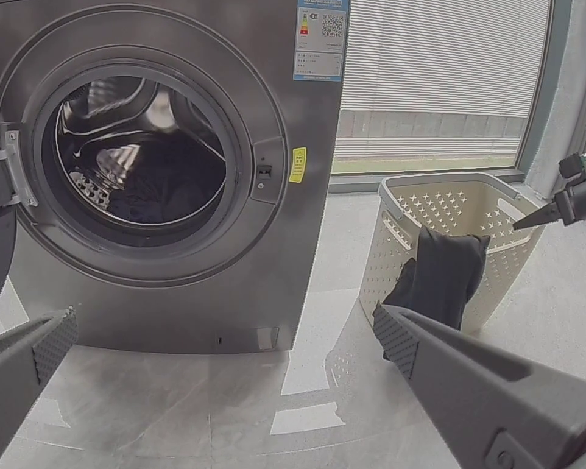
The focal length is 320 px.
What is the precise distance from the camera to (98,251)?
1.559 feet

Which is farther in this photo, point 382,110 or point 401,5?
point 382,110

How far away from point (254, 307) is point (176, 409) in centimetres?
26.6

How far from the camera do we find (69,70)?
0.298 m

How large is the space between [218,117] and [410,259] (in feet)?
1.485

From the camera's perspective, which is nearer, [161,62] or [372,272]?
[161,62]

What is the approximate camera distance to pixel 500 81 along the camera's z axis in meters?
1.356

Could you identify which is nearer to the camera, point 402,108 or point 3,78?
point 3,78

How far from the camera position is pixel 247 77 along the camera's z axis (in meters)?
0.358

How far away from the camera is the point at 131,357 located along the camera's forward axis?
655mm

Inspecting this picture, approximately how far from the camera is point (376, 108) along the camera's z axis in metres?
1.267

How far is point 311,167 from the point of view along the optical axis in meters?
0.454

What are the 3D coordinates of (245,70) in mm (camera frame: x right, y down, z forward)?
(-54, -199, 351)

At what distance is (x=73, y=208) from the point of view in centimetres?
44.9

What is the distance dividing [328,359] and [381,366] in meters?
0.125

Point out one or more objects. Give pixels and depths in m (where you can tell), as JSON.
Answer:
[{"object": "grey washing machine", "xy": [171, 4], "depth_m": 0.278}, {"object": "drum", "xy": [120, 161]}]

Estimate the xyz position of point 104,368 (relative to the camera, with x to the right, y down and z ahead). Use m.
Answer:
(-0.392, 0.320, 0.617)

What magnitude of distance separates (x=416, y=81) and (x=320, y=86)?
108.8 centimetres
